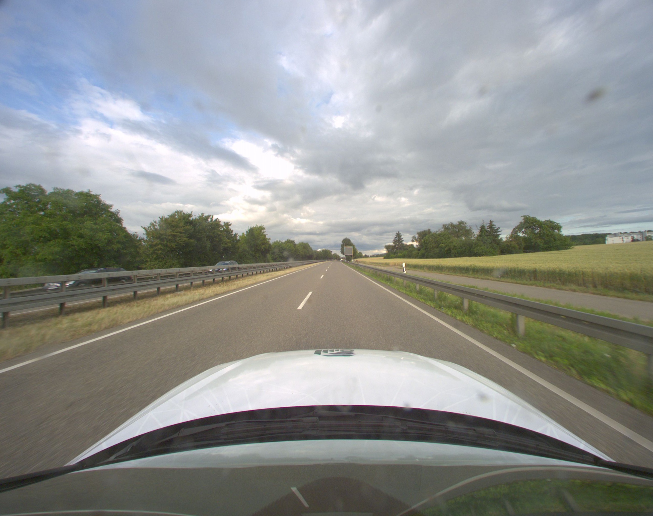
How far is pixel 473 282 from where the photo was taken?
17540 mm

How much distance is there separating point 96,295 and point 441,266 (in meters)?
29.6

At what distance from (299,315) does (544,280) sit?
619 inches

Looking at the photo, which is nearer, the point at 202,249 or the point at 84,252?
the point at 84,252

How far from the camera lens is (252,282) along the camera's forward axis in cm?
1578

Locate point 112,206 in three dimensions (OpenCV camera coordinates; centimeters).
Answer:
(-2557, -578, 2866)

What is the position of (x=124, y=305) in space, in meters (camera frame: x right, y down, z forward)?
(-7.76, 1.81, 9.16)

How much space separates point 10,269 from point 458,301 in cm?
3732

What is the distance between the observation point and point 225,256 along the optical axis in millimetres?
45721

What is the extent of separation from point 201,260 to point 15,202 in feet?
63.3

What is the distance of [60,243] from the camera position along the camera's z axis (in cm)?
2259

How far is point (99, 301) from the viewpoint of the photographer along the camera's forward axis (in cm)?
967

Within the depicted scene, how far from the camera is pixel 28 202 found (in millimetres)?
24605

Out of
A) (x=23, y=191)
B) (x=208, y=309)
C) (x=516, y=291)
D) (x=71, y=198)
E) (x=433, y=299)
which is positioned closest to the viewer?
(x=208, y=309)

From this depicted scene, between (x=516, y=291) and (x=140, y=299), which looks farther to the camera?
(x=516, y=291)

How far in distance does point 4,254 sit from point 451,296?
39.3m

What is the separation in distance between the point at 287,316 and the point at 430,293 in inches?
210

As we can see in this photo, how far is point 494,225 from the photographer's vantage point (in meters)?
62.6

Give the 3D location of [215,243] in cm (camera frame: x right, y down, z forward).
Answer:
(-1909, -206, 4017)

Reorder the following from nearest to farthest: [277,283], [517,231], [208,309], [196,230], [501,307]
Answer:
[501,307] < [208,309] < [277,283] < [196,230] < [517,231]

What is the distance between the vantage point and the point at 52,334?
506 cm

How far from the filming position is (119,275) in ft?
30.7

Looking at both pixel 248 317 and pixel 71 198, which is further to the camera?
pixel 71 198
